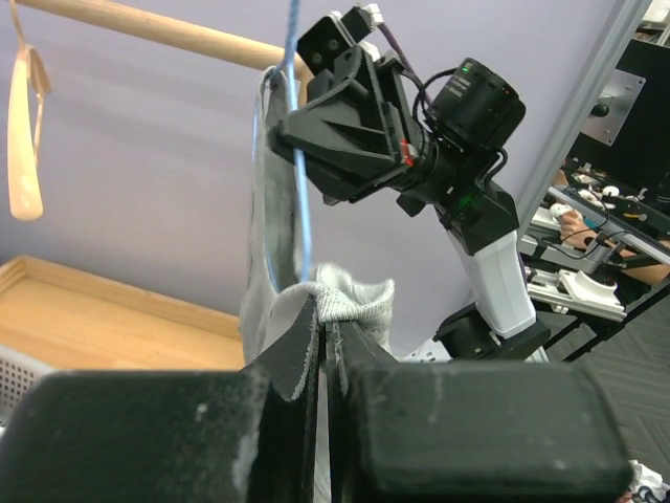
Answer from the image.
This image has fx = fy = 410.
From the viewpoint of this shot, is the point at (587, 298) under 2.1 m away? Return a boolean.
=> True
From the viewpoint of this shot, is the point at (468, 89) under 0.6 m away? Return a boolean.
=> True
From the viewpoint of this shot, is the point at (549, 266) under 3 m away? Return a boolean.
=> True
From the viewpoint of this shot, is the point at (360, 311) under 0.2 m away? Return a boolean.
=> True
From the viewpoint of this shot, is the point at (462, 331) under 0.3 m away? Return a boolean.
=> False
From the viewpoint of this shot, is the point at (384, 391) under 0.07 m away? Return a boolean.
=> True
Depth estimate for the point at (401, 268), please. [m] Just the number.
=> 0.794
